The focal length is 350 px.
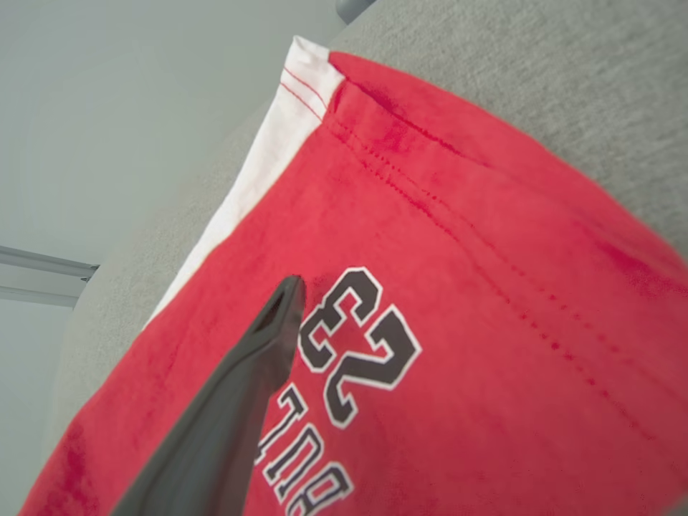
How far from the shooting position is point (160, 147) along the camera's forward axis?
717 millimetres

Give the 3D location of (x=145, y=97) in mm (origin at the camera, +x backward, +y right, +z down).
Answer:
(-598, -332, -270)

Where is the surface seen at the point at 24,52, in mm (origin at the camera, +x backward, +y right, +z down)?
(-508, -467, -300)

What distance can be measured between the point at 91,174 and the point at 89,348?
59.2cm

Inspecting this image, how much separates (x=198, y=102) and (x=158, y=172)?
0.249m

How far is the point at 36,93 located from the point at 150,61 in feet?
0.703

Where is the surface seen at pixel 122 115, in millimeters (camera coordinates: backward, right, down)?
(-632, -391, -253)

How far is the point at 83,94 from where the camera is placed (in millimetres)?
585

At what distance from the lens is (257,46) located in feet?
1.715

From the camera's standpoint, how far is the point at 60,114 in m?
0.620

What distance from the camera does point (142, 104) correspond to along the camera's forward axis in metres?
0.615

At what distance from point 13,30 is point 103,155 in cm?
27.7

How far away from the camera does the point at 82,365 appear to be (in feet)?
1.132

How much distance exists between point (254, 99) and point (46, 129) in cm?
39.8

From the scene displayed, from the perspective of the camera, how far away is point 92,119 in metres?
0.638

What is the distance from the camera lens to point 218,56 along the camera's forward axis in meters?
0.536

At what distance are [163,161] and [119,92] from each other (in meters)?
0.185

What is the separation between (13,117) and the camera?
24.35 inches
